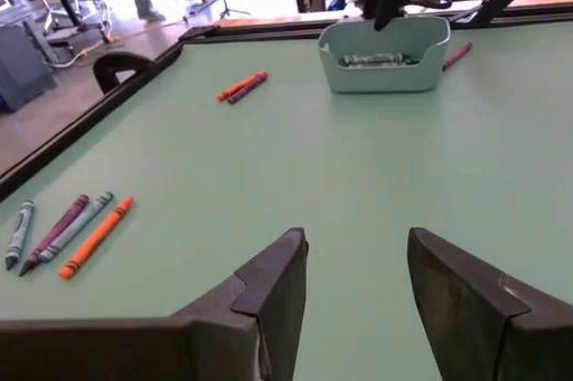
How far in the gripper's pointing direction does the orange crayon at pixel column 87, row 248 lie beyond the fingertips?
15.1 centimeters
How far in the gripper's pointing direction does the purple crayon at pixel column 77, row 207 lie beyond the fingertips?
20.0 centimeters
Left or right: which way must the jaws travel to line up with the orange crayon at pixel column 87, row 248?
Left
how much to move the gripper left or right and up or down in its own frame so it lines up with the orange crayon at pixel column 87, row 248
19.6 centimeters to the left, 8.9 centimeters down
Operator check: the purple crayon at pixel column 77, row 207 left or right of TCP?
Left
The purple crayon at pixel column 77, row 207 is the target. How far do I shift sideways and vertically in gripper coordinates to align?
23.2 centimeters to the left, 7.5 centimeters down
